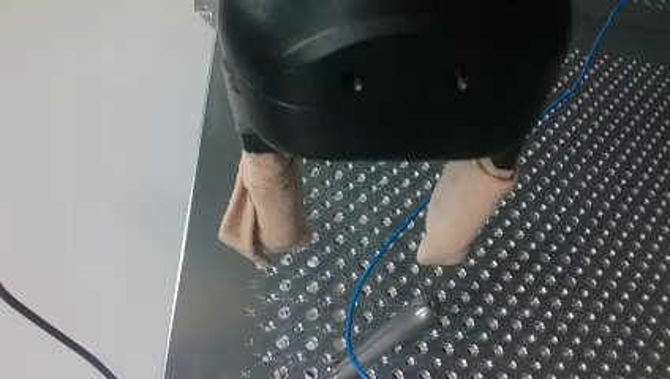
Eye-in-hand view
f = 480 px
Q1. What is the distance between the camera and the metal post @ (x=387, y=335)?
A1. The z-distance from the camera to the metal post @ (x=387, y=335) is 22.1 cm.

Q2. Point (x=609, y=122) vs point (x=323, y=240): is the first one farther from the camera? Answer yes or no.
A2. Yes

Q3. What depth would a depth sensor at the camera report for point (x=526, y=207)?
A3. Judging by eye, point (x=526, y=207) is 43.5 cm from the camera.

